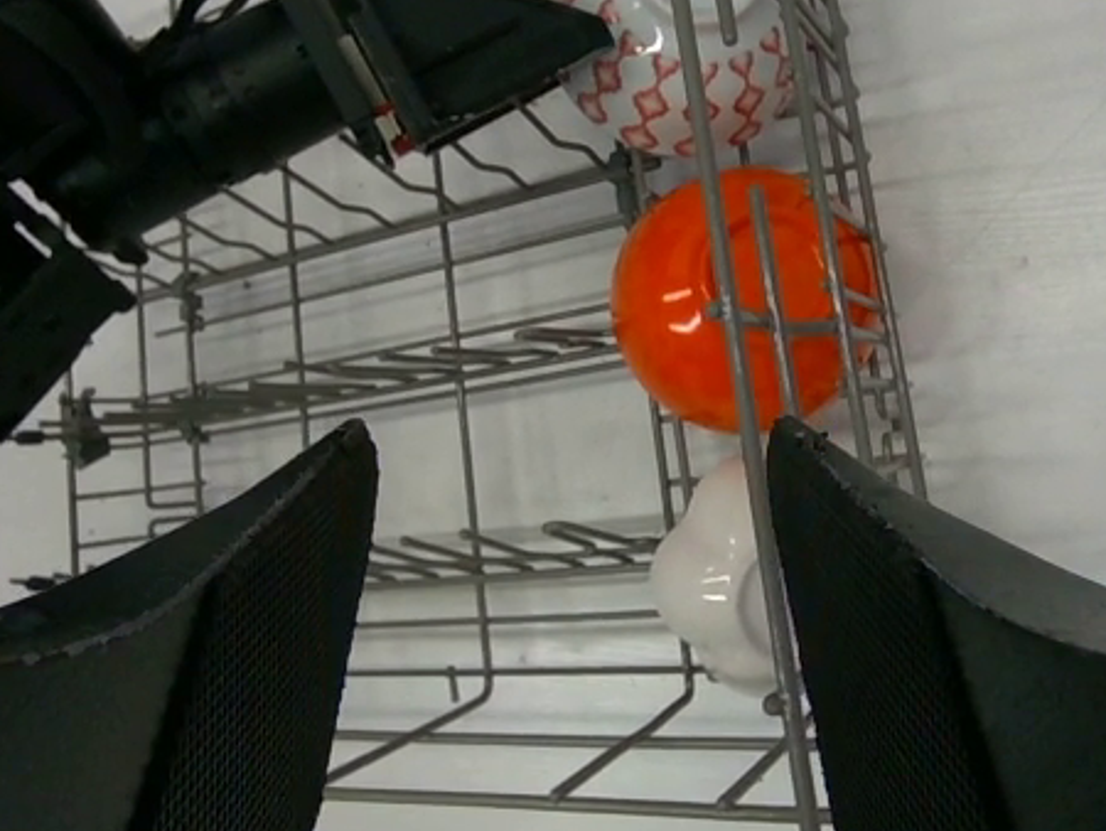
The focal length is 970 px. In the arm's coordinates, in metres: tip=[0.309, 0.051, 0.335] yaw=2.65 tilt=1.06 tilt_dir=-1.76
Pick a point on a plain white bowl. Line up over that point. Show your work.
Plain white bowl: pixel (711, 581)
Where the gripper would land: (917, 405)
Error right in the image ≈ -0.062 m
Error up in the image ≈ -0.066 m
Image right, in the arm's axes = (cos(yaw), sin(yaw)) = (cos(2.65), sin(2.65)) = (-0.882, 0.472)
Image up, in the arm's axes = (-sin(yaw), cos(yaw)) = (-0.472, -0.882)
Move = error right × image right + error up × image up = -0.062 × (-0.882, 0.472) + (-0.066) × (-0.472, -0.882) = (0.086, 0.029) m
Target = tip + move = (0.309, 0.051) + (0.086, 0.029) = (0.395, 0.080) m
Distance to move = √(0.086² + 0.029²) = 0.091 m
Lined up before moving (within 0.02 m)? 0.091 ≥ 0.02, so no
